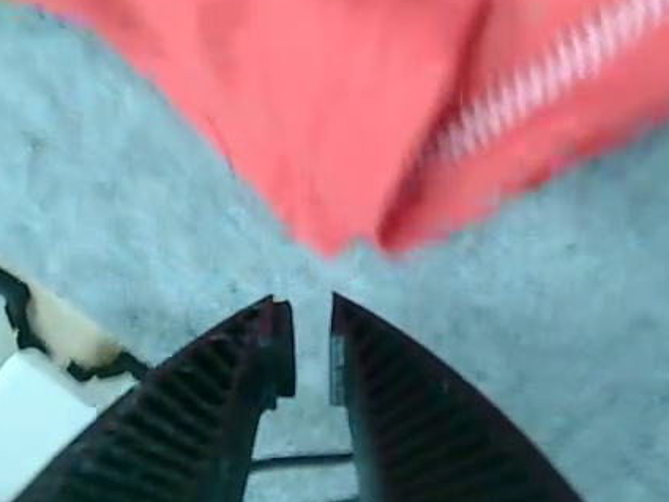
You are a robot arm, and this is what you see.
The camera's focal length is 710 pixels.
**Say the depth of the spot at pixel (281, 259). In centimeters, please.**
20 cm.

**Say the depth of the spot at pixel (123, 355). In centimeters, please.**
24 cm.

**Say the depth of the spot at pixel (608, 292). In centimeters, please.**
18 cm.

**Say the depth of the spot at pixel (153, 434). In centimeters, please.**
10 cm.

**Say the depth of the spot at pixel (605, 463). In centimeters, please.**
22 cm.

**Say the depth of the spot at pixel (44, 250). In centimeters, please.**
22 cm.

**How far does the camera sit from the spot at pixel (87, 120) (centimeters)?**
18 cm.

**How distant is the spot at pixel (605, 463) from the spot at pixel (153, 434) (centimeters)?**
17 cm.

